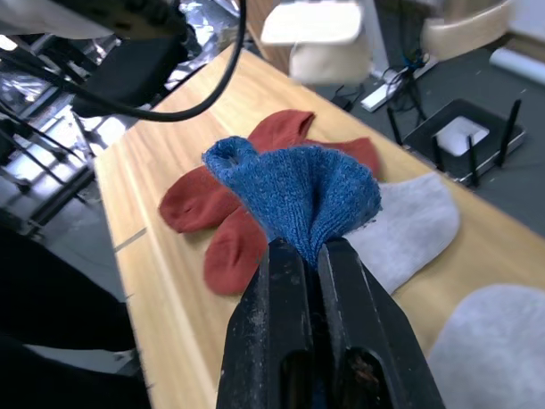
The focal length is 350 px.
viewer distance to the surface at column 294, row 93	410 millimeters
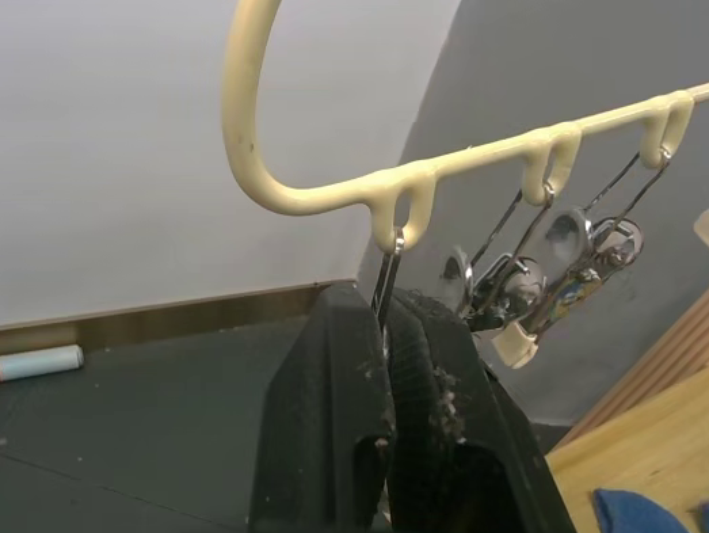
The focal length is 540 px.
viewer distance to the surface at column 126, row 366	980 millimeters
